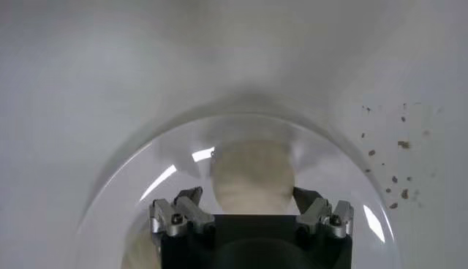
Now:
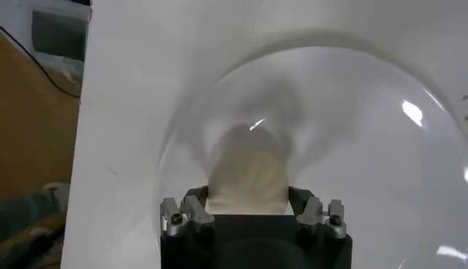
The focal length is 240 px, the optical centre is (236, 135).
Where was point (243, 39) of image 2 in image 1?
[147, 115]
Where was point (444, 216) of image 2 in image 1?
[374, 252]
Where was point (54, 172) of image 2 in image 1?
out of view
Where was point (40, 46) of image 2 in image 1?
out of view
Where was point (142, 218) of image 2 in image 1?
out of view
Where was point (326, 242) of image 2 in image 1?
on the gripper
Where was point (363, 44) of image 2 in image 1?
[261, 103]
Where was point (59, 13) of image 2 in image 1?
out of view
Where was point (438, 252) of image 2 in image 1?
out of view
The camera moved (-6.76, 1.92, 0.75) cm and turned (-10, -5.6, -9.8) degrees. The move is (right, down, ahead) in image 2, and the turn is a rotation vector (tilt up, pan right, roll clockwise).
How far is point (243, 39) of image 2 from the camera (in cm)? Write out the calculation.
Same point in image 1: (147, 115)
Lens distortion: small
With the camera's turn undone = (147, 115) rotated by (10, 5.6, 9.8) degrees = (178, 60)
Disparity in x = 178 - 243 = -65 px
Pixels from centre = 178 - 236 = -58 px
Depth = (focal length * move right - pixels from centre * move ahead) / disparity = (240 * (-6.76) - (-58) * 0.75) / (-65) = (-1622.4 - (-43.5)) / (-65) = -1578.9 / (-65) = 24.3 cm
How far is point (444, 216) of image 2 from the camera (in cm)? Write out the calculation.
Same point in image 1: (374, 252)
Lens distortion: small
With the camera's turn undone = (374, 252) rotated by (10, 5.6, 9.8) degrees = (376, 232)
Disparity in x = 376 - 444 = -68 px
Pixels from centre = 376 - 236 = 140 px
Depth = (focal length * move right - pixels from centre * move ahead) / disparity = (240 * (-6.76) - 140 * 0.75) / (-68) = (-1622.4 - 105) / (-68) = -1727.4 / (-68) = 25.4 cm
